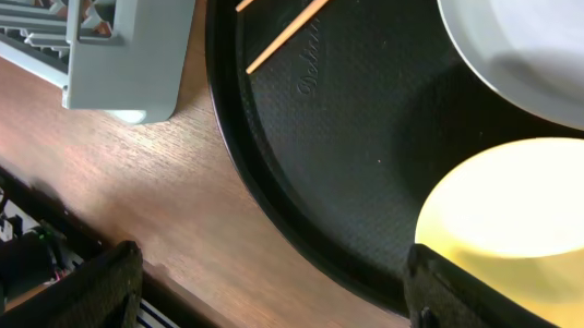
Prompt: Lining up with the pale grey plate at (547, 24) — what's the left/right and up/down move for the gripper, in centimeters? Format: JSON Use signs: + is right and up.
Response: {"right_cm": 15.1, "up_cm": 4.4}

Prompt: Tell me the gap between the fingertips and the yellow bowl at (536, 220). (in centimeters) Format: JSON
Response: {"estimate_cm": 19.0}

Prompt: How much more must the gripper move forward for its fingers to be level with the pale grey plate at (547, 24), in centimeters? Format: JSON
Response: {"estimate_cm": 12.8}

